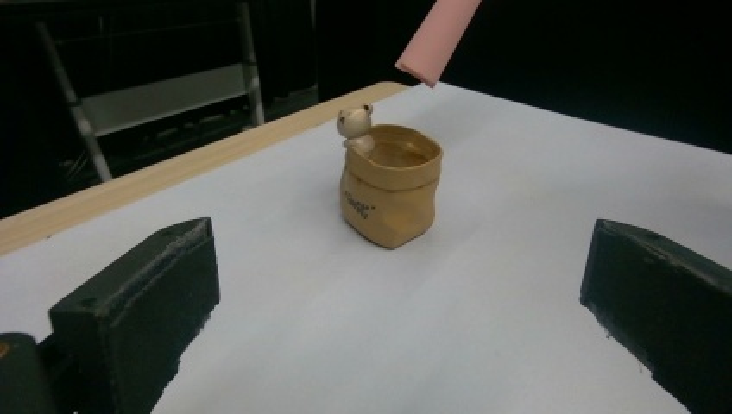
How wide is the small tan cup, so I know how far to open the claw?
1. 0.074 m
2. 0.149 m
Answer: 1.
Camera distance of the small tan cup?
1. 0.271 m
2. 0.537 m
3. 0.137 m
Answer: 1.
